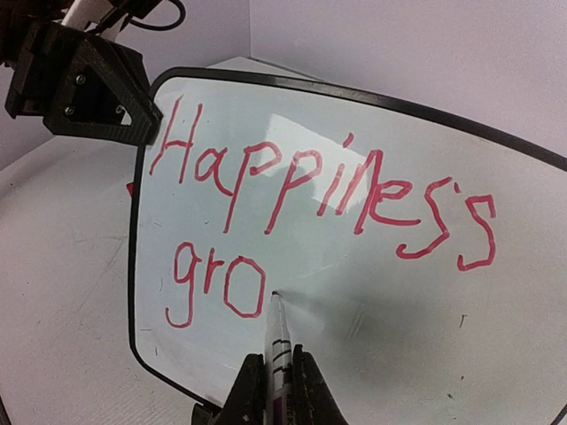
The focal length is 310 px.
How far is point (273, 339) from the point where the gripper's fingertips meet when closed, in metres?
0.011

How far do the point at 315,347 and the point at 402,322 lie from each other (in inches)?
1.78

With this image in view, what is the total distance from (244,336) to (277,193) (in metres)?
0.081

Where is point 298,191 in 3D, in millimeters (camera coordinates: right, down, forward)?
(9, -10, 135)

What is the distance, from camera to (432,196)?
115 mm

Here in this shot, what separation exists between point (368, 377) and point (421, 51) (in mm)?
543

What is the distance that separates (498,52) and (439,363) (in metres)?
0.497

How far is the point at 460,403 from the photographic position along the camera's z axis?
4.74 inches

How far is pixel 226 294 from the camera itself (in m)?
0.157

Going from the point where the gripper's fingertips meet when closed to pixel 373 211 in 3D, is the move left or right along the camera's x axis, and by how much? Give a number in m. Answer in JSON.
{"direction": "right", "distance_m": 0.038}

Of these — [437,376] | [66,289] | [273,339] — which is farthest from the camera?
[66,289]

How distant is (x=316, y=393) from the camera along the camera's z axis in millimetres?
68

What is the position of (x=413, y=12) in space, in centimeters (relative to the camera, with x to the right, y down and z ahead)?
(24.3, -35.7, 42.6)

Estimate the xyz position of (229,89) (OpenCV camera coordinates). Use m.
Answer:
(-0.023, -0.059, 0.138)

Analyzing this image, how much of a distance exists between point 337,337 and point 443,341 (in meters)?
0.052

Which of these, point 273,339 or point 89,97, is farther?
point 89,97

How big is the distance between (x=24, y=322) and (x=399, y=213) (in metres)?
0.352

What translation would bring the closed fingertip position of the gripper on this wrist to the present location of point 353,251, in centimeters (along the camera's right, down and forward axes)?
(3.1, -3.5, 3.6)

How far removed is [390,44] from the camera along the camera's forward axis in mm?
495

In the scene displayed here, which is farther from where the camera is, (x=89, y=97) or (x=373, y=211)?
(x=89, y=97)

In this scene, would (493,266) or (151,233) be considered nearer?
(493,266)

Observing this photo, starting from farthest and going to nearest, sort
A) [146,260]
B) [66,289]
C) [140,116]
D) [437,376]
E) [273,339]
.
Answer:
[66,289]
[146,260]
[140,116]
[437,376]
[273,339]

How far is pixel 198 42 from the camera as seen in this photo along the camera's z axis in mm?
632

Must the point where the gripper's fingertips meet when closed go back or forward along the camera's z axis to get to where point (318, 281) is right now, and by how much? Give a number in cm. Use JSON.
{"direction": "forward", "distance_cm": 4.4}

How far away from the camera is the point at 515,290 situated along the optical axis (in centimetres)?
10.6

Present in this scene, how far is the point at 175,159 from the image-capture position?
0.507 ft

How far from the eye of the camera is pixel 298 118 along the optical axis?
129mm
